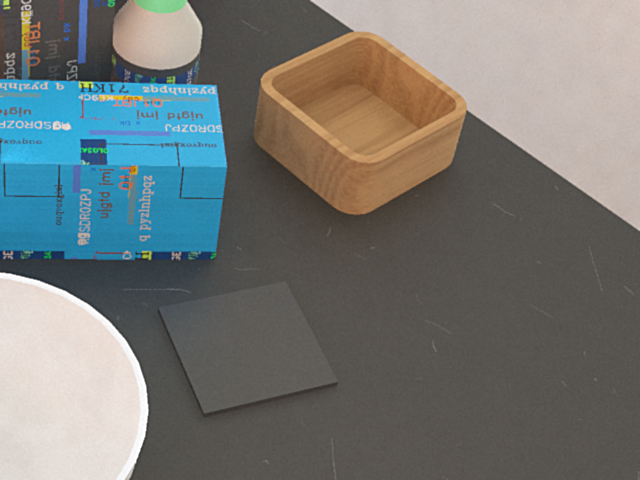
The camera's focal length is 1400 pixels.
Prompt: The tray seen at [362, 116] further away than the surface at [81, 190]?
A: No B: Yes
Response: B: Yes

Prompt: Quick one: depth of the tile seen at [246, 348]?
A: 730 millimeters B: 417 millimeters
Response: A: 730 millimeters

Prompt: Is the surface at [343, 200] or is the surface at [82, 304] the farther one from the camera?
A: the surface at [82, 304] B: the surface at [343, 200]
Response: B: the surface at [343, 200]

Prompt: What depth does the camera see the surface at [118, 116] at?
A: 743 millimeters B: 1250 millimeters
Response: A: 743 millimeters

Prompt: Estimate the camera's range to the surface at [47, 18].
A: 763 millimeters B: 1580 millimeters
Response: A: 763 millimeters

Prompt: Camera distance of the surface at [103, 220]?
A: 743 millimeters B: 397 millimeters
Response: A: 743 millimeters

